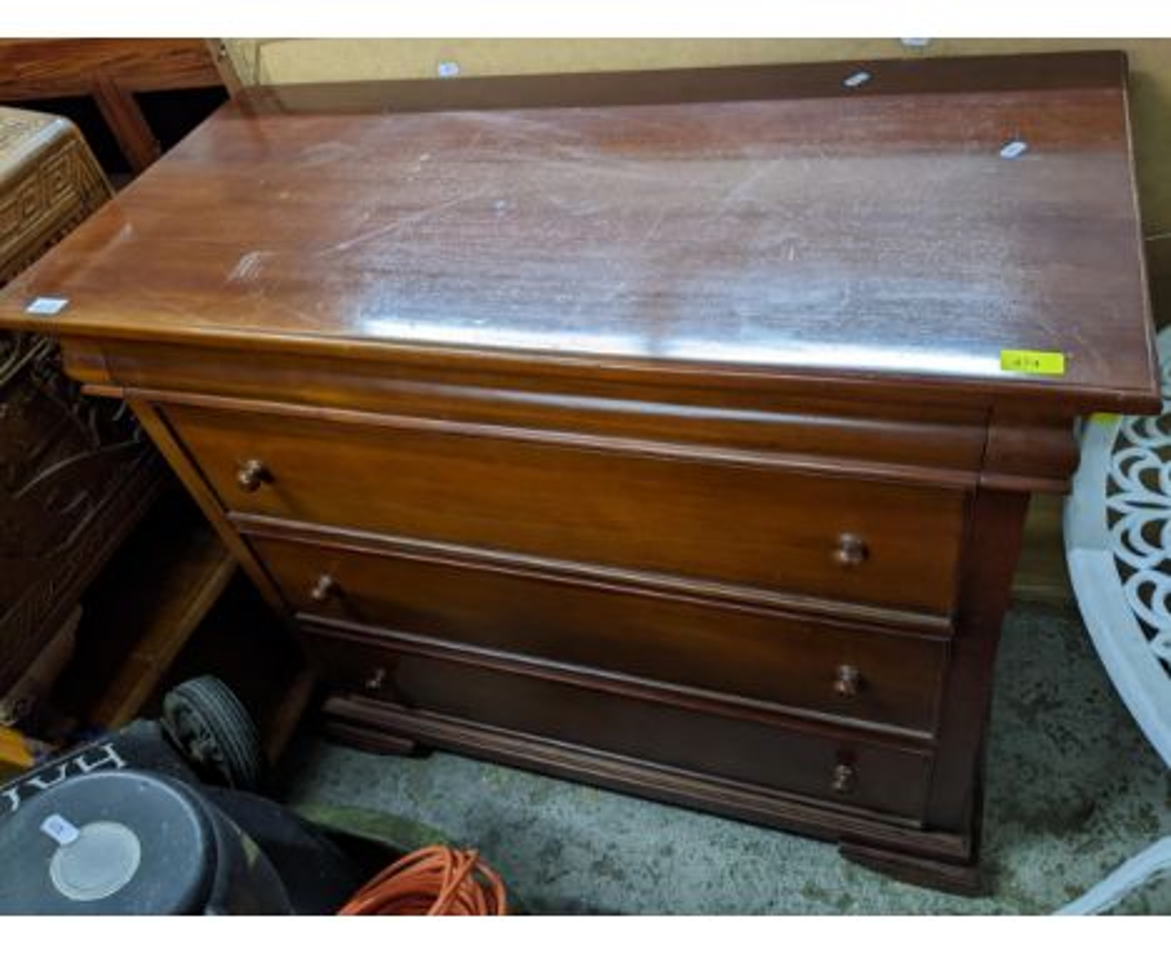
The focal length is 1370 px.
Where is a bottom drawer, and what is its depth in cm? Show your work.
Location: (634, 724)
Opposite edges: (309, 649), (924, 789)
Size in pixels = sqrt((924 - 309)^2 + (789 - 649)^2) = 631 px
Real size: about 86.5 cm
Distance from the camera = focal length * real size / size in pixels = 1370 * 86.5 / 631 = 187.8 cm
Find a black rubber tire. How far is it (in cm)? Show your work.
Location: (216, 732)
Opposite edges: (178, 686), (258, 787)
Size in pixels = sqrt((258 - 178)^2 + (787 - 686)^2) = 129 px
Real size: about 17.1 cm
Distance from the camera = focal length * real size / size in pixels = 1370 * 17.1 / 129 = 181.6 cm
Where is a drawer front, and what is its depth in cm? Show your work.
Location: (589, 506)
Opposite edges: (183, 439), (957, 551)
Size in pixels = sqrt((957 - 183)^2 + (551 - 439)^2) = 782 px
Real size: about 86.4 cm
Distance from the camera = focal length * real size / size in pixels = 1370 * 86.4 / 782 = 151.4 cm
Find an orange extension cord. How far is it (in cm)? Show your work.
Location: (431, 887)
Opposite edges: (339, 912), (501, 882)
Size in pixels = sqrt((501 - 339)^2 + (912 - 882)^2) = 165 px
Real size: about 20.2 cm
Distance from the camera = focal length * real size / size in pixels = 1370 * 20.2 / 165 = 167.7 cm
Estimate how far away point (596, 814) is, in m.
2.049
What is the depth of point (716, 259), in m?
1.393
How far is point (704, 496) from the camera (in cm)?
145.5
